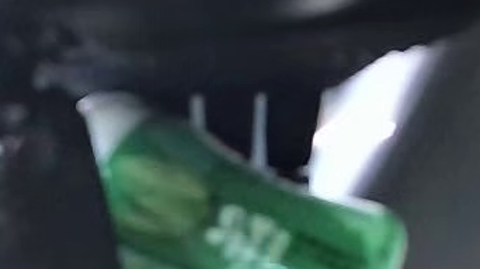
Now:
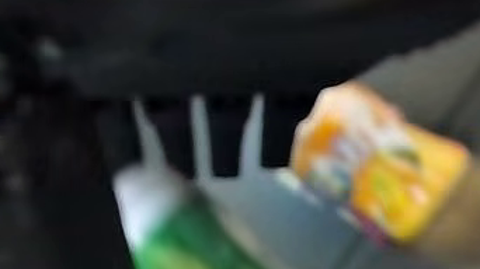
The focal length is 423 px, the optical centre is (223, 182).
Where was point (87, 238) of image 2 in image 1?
on the gripper
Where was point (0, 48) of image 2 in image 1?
on the gripper
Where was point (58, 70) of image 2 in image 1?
on the gripper
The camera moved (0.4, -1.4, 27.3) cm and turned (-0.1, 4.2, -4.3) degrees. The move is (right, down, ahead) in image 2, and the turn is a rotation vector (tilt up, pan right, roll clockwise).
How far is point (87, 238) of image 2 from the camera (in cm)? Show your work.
Match in image 1: it moves with the camera, so can't triangulate
Depth ≈ 6.5 cm
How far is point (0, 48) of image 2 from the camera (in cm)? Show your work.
Match in image 1: it moves with the camera, so can't triangulate
Depth ≈ 5.5 cm
